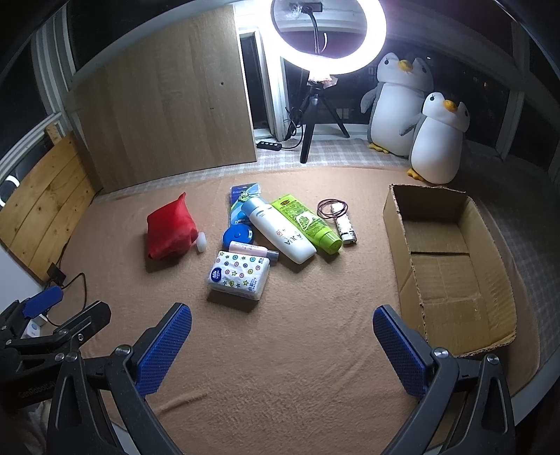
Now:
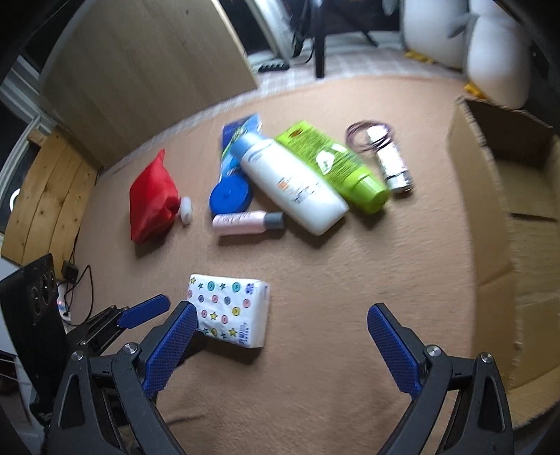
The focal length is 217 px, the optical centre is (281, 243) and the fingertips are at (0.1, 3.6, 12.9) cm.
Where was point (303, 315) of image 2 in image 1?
[289, 311]
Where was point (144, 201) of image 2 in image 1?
[170, 227]
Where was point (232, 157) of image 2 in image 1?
[240, 211]
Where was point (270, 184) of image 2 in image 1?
[270, 232]
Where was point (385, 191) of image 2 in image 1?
[339, 241]
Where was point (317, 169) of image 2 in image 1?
[299, 226]
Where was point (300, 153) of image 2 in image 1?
[288, 215]
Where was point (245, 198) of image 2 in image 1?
[250, 240]
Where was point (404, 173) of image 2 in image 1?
[352, 232]
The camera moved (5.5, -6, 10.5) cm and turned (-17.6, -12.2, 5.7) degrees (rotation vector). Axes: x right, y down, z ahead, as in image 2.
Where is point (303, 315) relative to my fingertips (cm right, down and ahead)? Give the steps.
In image 1: (289, 311)
Lens distortion: small
With the camera's turn undone = (289, 311) rotated by (17.6, 12.2, -5.7) degrees = (339, 240)
Shift in y = 240 − 315 = -75 px
Pixels from centre = 240 − 243 = -3 px
Depth = (focal length × move down − pixels from centre × move ahead) / shift = (217 × (-6) − (-3) × 10.5) / (-75) = (-1302 − (-31.5)) / (-75) = -1270.5 / (-75) = 16.9 cm
Right of the camera ≈ 1.8 cm
Down from the camera ≈ 5.9 cm
From the fingertips = (right, down, depth) − fingertips = (1.8, 5.9, 16.9) − (0.1, 3.6, 12.9) = (1.7, 2.3, 4.0) cm
Is that point where the fingertips would close? no
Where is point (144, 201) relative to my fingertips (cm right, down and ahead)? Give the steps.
In image 1: (170, 227)
Lens distortion: too large to triangulate
Depth by eye ≈ 23.6 cm
Right of the camera ≈ -17.7 cm
Down from the camera ≈ -5.4 cm
From the fingertips = (right, down, depth) − fingertips = (-17.7, -5.4, 23.6) − (0.1, 3.6, 12.9) = (-17.8, -9.0, 10.7) cm
Is that point where the fingertips would close? no
